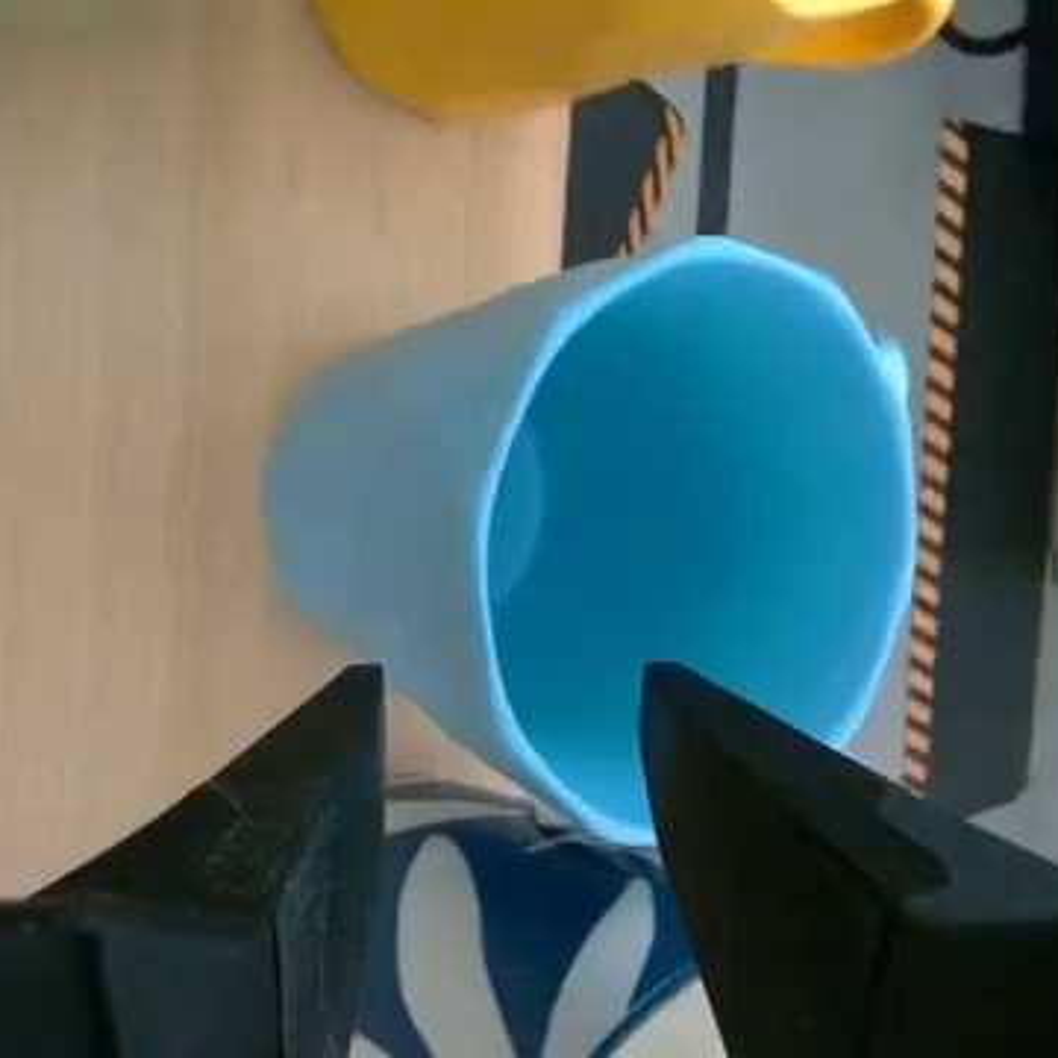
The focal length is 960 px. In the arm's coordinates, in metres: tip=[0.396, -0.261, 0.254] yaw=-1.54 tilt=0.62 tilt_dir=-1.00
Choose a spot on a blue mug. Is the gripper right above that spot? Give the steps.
Blue mug: at (589, 483)
Spot straight below the gripper: (219, 596)
Offset right in the image ≈ 0.075 m
Offset up in the image ≈ 0.024 m
Image right, in the arm's axes = (cos(yaw), sin(yaw)) = (cos(-1.54), sin(-1.54)) = (0.031, -1.000)
Image up, in the arm's axes = (-sin(yaw), cos(yaw)) = (1.000, 0.031)
Move = offset right × image right + offset up × image up = 0.075 × (0.031, -1.000) + 0.024 × (1.000, 0.031) = (0.026, -0.074) m
Goal = tip + move = (0.396, -0.261) + (0.026, -0.074) = (0.422, -0.335) m
Distance to move = √(0.026² + (-0.074)²) = 0.078 m
Lined up (within 0.02 m)? 0.078 ≥ 0.02, so no
